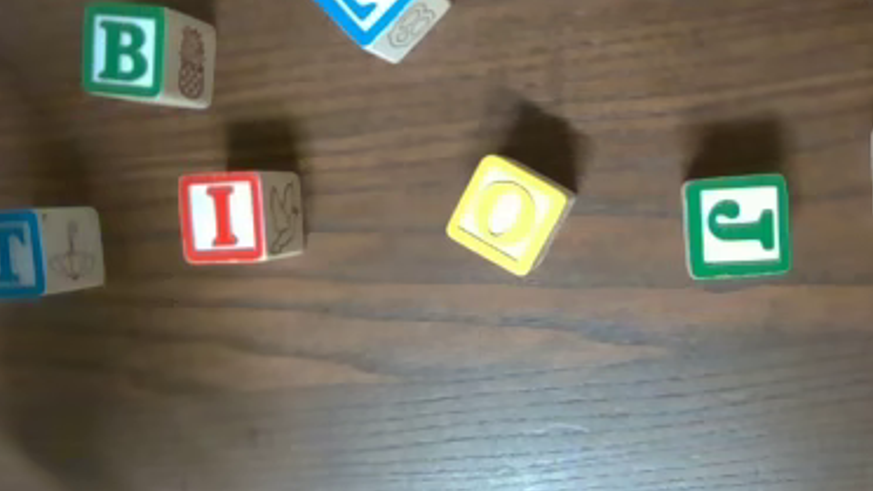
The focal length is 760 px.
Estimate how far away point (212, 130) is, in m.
0.281
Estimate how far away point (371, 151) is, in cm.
27.3
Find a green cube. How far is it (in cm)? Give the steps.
Pixel: (149, 48)
Opposite edges: (145, 101), (152, 8)
Apparent size = √((152 - 145)² + (101 - 8)²) = 93 px
Actual size ≈ 3.0 cm
Depth = focal length · actual size / apparent size = 760 · 3.0 / 93 = 24.5 cm
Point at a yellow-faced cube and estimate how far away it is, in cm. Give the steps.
Pixel: (515, 205)
Opposite edges: (487, 259), (531, 171)
Apparent size = √((531 - 487)² + (259 - 171)²) = 98 px
Actual size ≈ 3.1 cm
Depth = focal length · actual size / apparent size = 760 · 3.1 / 98 = 24.0 cm
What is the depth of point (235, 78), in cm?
27.7
